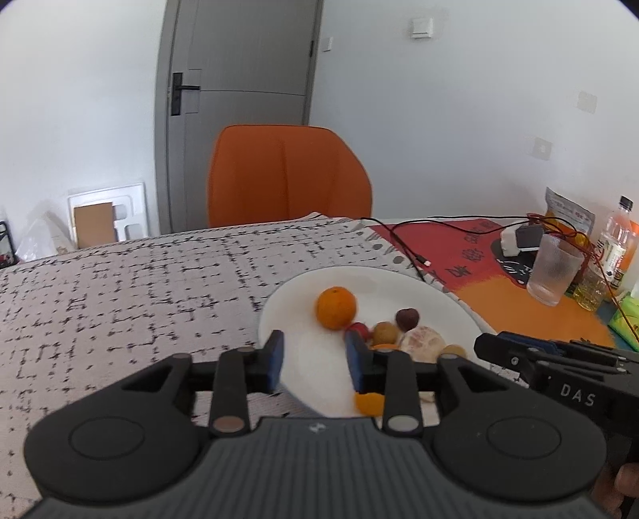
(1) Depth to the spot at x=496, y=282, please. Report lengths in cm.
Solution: The spot at x=496, y=282 lies at roughly 43.3 cm from the camera.
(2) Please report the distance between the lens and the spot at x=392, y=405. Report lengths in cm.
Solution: The depth of the spot at x=392, y=405 is 6.7 cm.
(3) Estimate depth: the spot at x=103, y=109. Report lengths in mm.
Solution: Looking through the camera, the spot at x=103, y=109 is about 1049 mm away.
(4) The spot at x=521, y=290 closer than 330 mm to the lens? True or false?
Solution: false
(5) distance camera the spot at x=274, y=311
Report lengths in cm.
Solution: The distance from the camera to the spot at x=274, y=311 is 25.5 cm.
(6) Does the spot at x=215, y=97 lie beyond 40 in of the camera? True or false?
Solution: true
